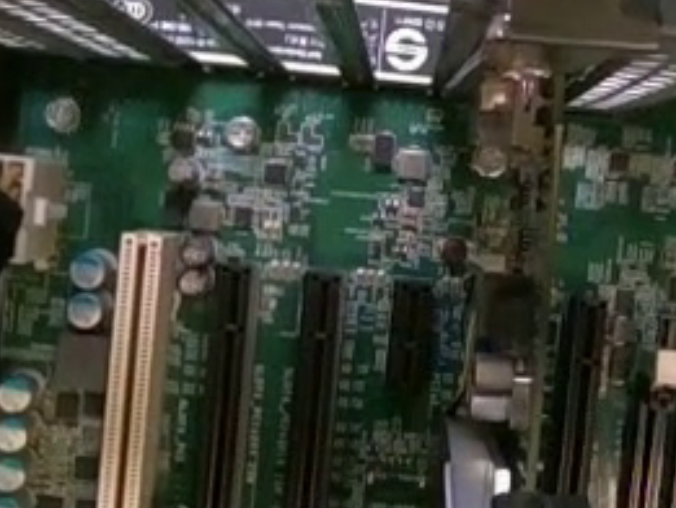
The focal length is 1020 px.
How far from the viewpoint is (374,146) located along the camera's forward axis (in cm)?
24.3

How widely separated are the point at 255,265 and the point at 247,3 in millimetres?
100

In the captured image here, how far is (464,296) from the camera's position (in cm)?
24.3

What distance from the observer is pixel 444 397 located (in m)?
0.244

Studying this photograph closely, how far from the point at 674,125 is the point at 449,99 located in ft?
0.180

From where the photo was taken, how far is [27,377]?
246 mm

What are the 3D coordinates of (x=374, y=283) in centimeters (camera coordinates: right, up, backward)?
(0.9, -0.7, -24.4)

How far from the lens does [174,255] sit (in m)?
0.242

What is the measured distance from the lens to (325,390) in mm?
243

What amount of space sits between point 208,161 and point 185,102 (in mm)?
15

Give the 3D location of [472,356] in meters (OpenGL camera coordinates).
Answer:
(0.024, -0.018, -0.182)

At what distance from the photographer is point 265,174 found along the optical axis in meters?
0.244

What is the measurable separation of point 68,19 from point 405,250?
9.7cm

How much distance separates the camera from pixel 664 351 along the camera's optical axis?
22.3 cm

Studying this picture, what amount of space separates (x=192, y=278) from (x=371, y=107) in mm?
58

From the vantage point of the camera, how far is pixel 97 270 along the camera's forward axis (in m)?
0.243

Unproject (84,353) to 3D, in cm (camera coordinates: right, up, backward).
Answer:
(-5.8, -2.3, -24.5)

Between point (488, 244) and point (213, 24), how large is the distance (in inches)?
3.76
